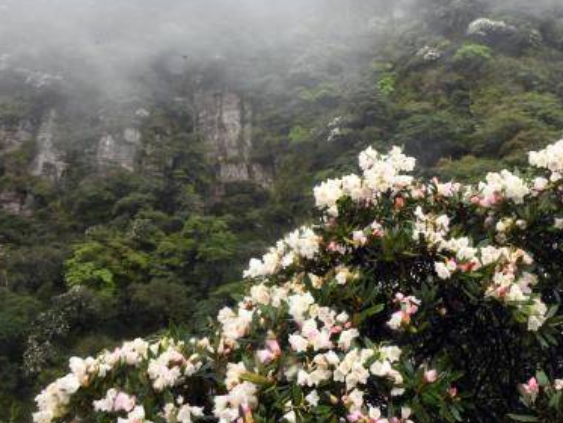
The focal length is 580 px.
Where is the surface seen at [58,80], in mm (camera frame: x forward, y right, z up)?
(30031, -10851, 6521)

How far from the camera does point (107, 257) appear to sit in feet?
59.3

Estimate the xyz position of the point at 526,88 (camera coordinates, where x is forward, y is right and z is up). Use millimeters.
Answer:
(20037, 9047, 4542)

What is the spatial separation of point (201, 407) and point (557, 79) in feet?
70.3

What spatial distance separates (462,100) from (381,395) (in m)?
20.2

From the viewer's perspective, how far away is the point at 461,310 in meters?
2.92

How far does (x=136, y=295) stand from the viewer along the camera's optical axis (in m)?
15.7

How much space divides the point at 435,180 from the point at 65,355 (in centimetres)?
1304

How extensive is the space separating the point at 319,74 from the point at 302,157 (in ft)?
21.7

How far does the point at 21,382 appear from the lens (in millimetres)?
14847

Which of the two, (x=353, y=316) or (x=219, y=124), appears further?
(x=219, y=124)

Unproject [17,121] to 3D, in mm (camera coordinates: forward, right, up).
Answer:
(27598, -11606, 4097)

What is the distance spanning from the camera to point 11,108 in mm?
27978

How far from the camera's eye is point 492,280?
2691 millimetres

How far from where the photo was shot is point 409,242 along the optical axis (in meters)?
2.92

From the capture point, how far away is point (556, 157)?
9.82 feet

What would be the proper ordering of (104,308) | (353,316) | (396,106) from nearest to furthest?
(353,316) < (104,308) < (396,106)

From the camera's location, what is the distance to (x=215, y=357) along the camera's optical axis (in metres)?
2.82

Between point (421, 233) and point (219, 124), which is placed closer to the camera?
point (421, 233)

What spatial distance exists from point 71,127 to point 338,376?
27.6 metres

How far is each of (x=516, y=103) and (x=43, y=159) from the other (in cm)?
1971

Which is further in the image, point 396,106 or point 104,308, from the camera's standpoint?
point 396,106

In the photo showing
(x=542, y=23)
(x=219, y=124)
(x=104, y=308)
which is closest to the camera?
(x=104, y=308)
